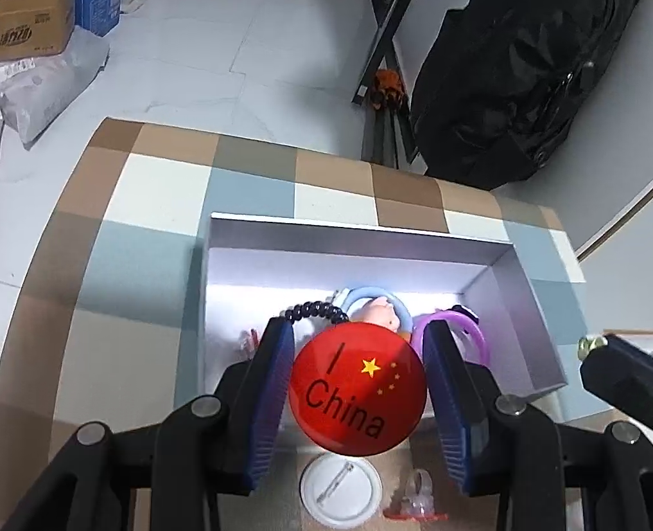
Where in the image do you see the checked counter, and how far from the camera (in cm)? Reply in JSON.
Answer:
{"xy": [55, 312], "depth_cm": 17.9}

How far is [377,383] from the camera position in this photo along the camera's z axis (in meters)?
0.099

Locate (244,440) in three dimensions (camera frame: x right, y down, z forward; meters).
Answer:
(-0.017, 0.035, 0.073)

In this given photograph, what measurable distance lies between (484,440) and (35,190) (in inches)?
34.74

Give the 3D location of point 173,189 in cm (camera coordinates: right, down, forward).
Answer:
(-10.4, -4.9, 24.8)

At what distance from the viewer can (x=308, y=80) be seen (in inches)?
44.18

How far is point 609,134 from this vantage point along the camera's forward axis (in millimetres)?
390

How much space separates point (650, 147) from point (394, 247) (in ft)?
1.219

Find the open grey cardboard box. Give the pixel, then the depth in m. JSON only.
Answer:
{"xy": [508, 314], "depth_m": 0.223}

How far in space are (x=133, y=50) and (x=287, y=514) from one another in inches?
49.22

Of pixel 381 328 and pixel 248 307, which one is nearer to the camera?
pixel 381 328

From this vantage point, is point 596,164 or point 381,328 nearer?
point 381,328

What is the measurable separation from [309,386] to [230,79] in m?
1.108

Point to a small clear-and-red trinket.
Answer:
(418,495)

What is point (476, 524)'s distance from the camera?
0.180 meters

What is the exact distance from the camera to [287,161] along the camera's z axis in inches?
11.65

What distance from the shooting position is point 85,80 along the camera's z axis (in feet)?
2.617

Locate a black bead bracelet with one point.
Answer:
[312,310]

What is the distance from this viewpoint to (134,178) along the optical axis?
24.3cm

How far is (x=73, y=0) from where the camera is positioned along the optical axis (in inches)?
26.99

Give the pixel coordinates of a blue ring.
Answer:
(379, 308)

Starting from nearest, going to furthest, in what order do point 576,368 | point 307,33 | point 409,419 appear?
1. point 409,419
2. point 576,368
3. point 307,33
